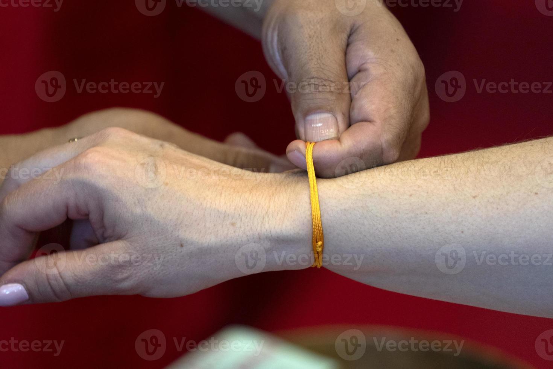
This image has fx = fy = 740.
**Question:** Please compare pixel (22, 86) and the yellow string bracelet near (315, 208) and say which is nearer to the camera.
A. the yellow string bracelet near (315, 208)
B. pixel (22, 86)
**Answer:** A

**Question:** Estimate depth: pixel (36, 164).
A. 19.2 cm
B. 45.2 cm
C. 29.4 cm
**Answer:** B

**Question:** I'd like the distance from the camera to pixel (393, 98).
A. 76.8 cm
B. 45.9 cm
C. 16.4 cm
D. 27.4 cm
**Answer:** B

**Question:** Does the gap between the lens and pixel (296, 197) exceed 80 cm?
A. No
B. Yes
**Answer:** A

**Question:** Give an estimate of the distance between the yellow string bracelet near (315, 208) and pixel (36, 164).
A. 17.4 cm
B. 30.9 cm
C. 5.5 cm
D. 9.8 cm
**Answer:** A

